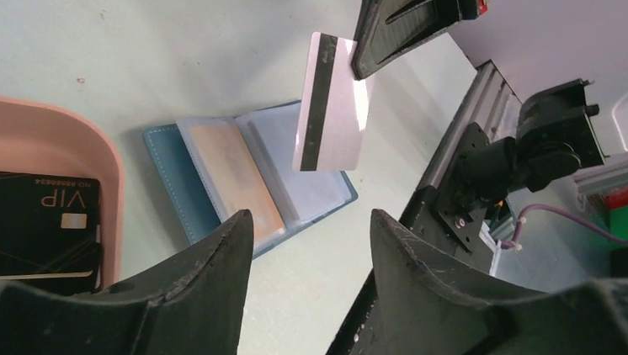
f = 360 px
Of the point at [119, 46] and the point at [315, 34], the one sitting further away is the point at [119, 46].
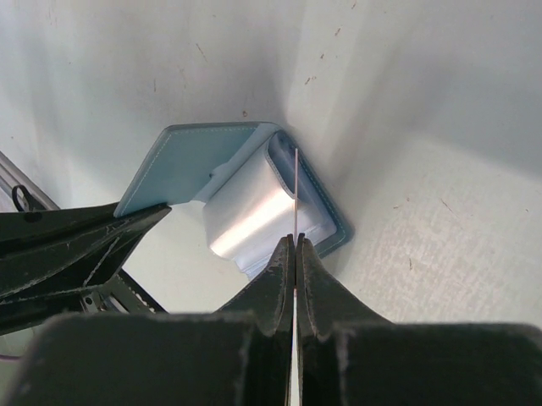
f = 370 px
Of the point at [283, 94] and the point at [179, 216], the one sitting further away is the point at [179, 216].
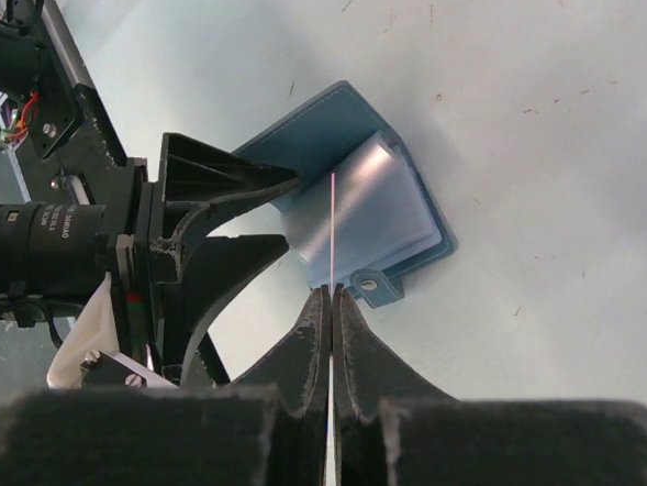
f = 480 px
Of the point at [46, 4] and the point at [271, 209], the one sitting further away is the point at [46, 4].
